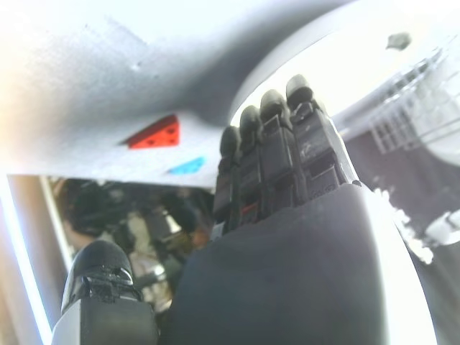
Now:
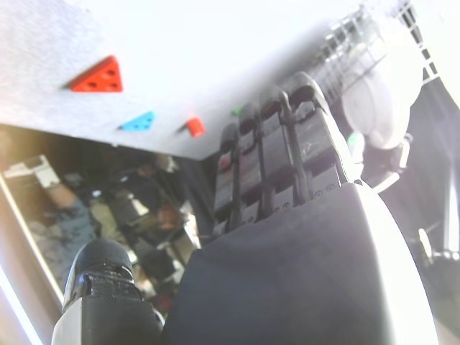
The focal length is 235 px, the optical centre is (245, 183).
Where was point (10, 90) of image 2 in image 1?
[67, 150]
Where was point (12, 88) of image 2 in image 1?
[69, 148]
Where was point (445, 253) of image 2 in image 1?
out of view
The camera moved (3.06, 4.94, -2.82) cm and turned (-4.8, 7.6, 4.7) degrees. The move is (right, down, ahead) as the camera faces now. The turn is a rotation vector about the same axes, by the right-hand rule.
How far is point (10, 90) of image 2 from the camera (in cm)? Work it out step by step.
Same point in image 1: (67, 150)
Lens distortion: too large to triangulate
Depth ≈ 19.0 cm
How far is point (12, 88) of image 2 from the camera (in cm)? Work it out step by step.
Same point in image 1: (69, 148)
Lens distortion: too large to triangulate
Depth ≈ 18.9 cm
